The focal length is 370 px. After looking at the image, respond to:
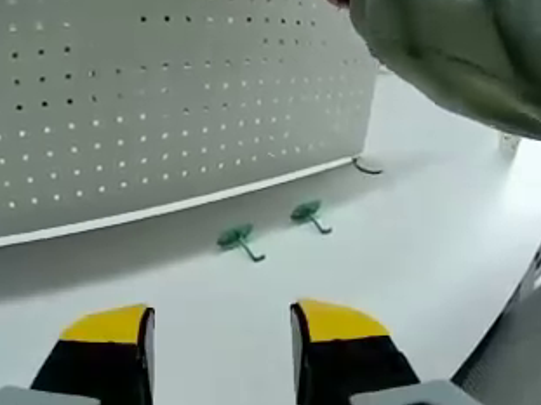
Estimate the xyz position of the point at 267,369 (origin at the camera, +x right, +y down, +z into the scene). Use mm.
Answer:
(1, 133, 273)

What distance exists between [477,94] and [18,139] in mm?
387

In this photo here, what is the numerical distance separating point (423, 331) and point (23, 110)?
1.411 feet

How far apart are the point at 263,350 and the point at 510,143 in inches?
30.32

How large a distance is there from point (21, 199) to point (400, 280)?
0.408m

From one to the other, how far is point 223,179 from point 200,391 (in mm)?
285

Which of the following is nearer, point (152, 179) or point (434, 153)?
point (152, 179)

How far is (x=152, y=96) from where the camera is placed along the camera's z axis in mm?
356

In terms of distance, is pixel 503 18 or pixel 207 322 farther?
pixel 207 322

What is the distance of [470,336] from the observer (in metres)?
0.308

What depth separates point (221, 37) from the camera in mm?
371

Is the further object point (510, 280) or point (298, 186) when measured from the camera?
point (298, 186)

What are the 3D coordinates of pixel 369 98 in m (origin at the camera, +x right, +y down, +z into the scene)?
(0.170, -0.168, 0.587)

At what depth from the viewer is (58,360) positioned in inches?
2.96

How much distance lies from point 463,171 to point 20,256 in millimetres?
721

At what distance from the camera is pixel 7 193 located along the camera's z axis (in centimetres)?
30.6

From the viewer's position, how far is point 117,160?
368 millimetres

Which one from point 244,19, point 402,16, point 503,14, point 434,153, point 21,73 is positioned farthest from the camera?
point 434,153

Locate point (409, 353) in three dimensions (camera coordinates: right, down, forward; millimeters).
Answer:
(126, 138, 295)

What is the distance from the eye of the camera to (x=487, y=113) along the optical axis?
0.712ft

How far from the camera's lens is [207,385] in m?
0.252

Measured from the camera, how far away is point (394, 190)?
1.826 ft

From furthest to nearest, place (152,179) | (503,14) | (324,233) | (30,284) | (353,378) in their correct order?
(324,233) → (152,179) → (30,284) → (503,14) → (353,378)
